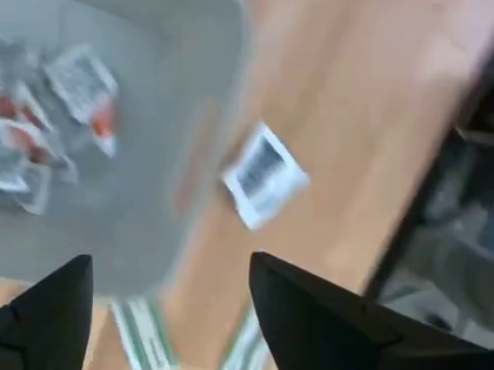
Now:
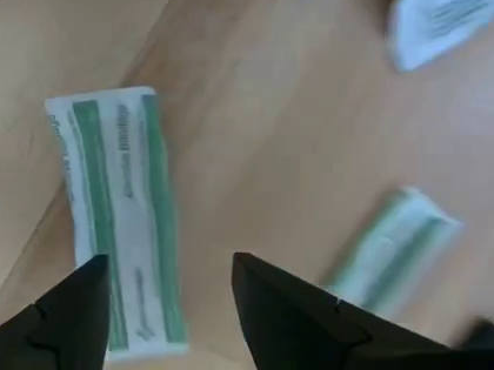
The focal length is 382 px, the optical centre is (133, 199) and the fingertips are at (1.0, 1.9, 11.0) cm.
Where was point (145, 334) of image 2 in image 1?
[158, 364]
